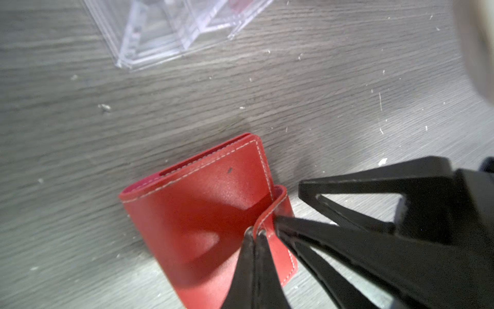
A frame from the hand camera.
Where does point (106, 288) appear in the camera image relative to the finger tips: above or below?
below
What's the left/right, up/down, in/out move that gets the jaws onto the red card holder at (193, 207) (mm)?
left 27, up 27, forward 1
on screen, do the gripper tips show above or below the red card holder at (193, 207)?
below
